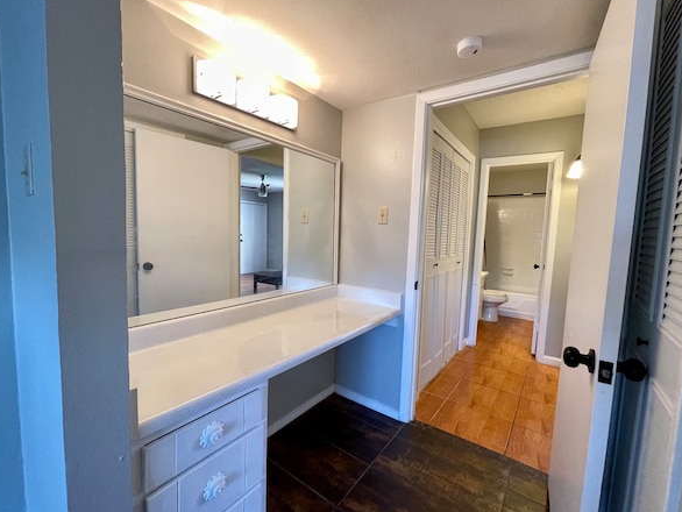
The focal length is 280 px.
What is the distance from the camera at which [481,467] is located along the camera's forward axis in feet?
5.10

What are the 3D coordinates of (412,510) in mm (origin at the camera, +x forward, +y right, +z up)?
(1305, 321, -1148)

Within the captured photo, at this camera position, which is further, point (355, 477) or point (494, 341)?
point (494, 341)

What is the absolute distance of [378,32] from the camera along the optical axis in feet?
3.92

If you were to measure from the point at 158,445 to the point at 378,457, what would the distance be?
4.09ft

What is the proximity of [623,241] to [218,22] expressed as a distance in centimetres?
159

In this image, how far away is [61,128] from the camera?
1.59 ft

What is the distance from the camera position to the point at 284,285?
6.15 feet

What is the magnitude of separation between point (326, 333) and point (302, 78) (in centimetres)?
140

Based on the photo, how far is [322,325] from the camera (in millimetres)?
1525

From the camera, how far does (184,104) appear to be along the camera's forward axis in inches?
46.8

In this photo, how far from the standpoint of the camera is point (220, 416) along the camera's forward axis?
0.89 metres

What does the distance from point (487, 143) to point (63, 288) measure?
11.2ft

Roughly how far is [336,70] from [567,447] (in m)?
1.93

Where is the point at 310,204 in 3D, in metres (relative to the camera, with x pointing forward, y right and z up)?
(1.97, -0.22, 0.36)

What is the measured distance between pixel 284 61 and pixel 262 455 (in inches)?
69.2

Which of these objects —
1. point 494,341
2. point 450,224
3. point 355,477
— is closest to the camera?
point 355,477

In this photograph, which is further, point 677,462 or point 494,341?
point 494,341

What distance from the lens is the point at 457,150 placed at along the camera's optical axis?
245cm

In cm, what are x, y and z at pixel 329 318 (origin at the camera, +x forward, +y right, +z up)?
(165, -7, -36)

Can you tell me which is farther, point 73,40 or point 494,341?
point 494,341

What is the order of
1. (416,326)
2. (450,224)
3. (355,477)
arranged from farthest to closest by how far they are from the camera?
(450,224)
(416,326)
(355,477)

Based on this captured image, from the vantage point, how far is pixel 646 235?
0.81 m
